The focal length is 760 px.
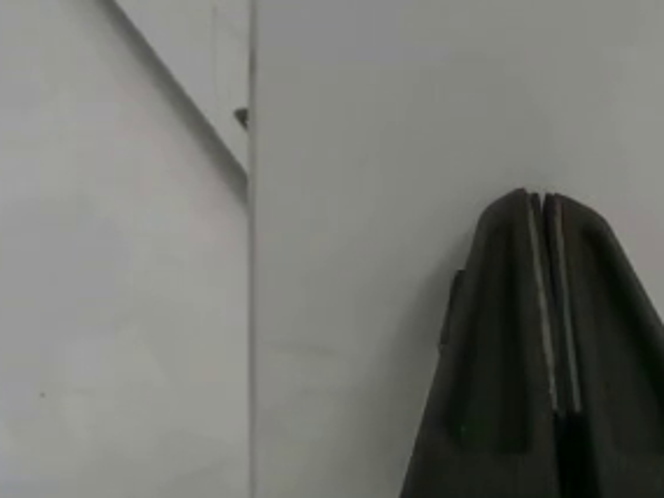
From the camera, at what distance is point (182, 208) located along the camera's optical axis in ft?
4.476

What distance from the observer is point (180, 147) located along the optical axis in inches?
59.99

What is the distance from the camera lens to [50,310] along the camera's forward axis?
1.138 metres

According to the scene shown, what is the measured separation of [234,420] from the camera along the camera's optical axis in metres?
0.991

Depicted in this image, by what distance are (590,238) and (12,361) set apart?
104.2 centimetres

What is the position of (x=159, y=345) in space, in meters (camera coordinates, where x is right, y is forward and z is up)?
(-0.221, 1.094, -0.131)

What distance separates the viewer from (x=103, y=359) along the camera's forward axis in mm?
1064

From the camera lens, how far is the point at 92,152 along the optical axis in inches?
58.44

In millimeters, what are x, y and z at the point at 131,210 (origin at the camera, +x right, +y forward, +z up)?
(-316, 1347, 63)

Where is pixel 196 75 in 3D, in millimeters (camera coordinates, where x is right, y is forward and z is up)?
(-226, 1416, 305)

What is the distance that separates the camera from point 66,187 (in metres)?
1.386

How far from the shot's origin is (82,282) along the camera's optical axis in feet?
3.896

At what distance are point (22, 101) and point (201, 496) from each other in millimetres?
1009

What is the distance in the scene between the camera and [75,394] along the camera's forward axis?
39.92 inches
